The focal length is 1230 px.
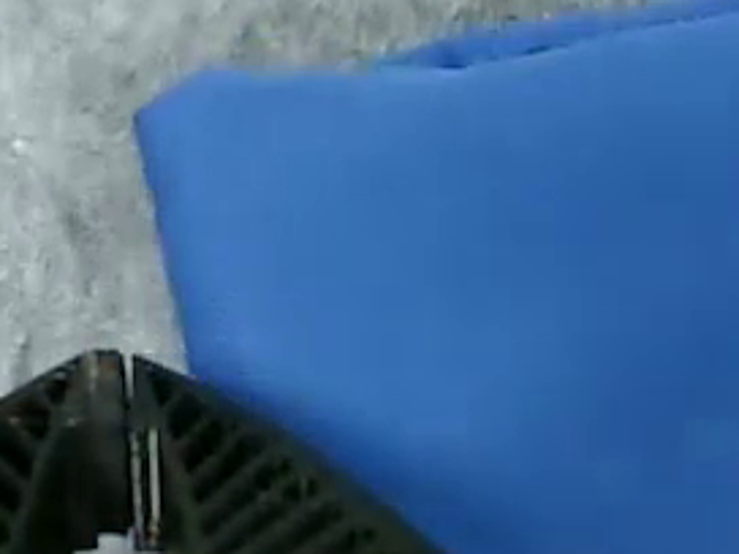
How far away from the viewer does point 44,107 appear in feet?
0.46

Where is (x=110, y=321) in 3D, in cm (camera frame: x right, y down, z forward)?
(-3.1, 0.6, 14.7)

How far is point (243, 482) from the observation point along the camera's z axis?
0.11 meters

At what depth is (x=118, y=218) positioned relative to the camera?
0.479 ft

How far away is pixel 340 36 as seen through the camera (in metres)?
0.15

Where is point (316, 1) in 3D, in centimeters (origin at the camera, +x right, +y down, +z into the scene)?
(-0.6, -3.3, 14.7)

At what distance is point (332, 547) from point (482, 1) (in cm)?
7.8

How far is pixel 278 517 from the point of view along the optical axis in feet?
0.34

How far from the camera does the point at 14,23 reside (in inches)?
5.46

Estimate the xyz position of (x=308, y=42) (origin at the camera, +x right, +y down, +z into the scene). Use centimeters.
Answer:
(-0.7, -2.8, 14.8)

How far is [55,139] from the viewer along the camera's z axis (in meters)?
0.14

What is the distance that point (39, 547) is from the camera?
10.7 centimetres

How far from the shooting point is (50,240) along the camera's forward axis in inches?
5.68
